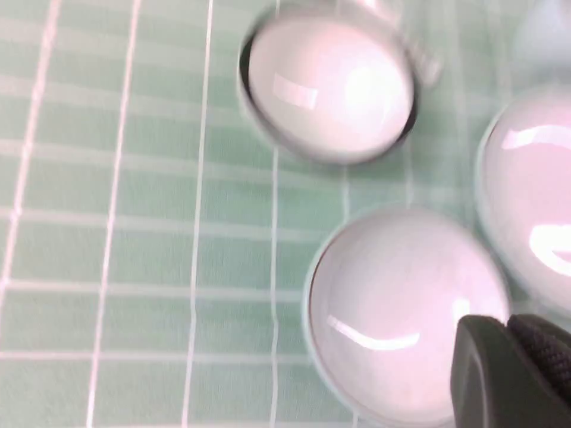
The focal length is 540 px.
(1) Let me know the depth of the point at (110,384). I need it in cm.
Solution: 27.0
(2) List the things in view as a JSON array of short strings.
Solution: ["round whitish dish with a dark outer side", "round pale dish near the gripper", "round pale dish at the right edge", "blurry pale object in the top right corner", "green surface with a white grid", "dark gripper part"]
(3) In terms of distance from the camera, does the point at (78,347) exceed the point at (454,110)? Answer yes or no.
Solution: no
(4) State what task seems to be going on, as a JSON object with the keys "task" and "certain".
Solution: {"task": "possibly handling or arranging dishes on a table", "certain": false}
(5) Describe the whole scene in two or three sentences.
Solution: Several round, glossy, pale dishes sit on a green surface patterned with white grid lines. The dish toward the top has a dark outer side, and a dark gripper part reaches in from the bottom right corner. The image is rather blurry, and the left side of the surface is empty.
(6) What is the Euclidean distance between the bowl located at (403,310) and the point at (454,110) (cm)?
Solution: 14.5
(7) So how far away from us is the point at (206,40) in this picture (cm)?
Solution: 32.8
